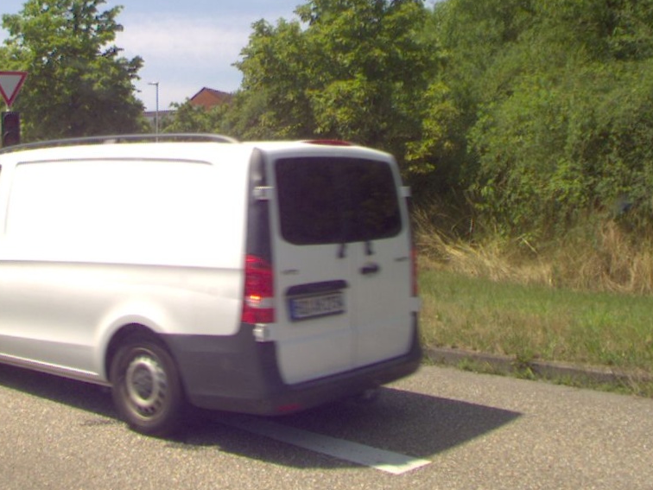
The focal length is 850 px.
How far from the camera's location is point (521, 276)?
15025 mm

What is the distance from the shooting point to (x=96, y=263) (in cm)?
544

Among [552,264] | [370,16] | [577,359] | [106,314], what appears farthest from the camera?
[370,16]

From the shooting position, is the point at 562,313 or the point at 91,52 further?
the point at 91,52

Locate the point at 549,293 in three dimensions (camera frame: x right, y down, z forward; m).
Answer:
(3.04, 0.64, 12.88)

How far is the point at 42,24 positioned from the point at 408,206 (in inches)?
880

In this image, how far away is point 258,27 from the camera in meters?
30.1

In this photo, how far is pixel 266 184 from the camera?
4814 mm

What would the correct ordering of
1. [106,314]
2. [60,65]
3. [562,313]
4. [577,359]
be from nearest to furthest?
[106,314] → [577,359] → [562,313] → [60,65]

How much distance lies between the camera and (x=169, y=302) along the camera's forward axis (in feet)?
16.6

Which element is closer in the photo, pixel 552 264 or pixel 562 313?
pixel 562 313

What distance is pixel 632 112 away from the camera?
47.9 feet

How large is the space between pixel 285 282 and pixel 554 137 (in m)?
12.6

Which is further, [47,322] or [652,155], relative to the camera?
[652,155]

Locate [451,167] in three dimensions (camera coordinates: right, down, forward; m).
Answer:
(2.38, -1.50, 17.58)

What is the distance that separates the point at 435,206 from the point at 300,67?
482 inches

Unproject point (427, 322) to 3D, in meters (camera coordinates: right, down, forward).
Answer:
(0.62, 0.48, 5.80)

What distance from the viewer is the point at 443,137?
645 inches

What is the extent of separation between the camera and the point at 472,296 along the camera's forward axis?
11.6 metres

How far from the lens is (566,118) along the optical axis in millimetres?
15434

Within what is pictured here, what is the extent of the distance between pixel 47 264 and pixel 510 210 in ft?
40.2

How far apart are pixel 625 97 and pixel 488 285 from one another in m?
3.86

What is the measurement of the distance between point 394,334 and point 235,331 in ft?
3.58
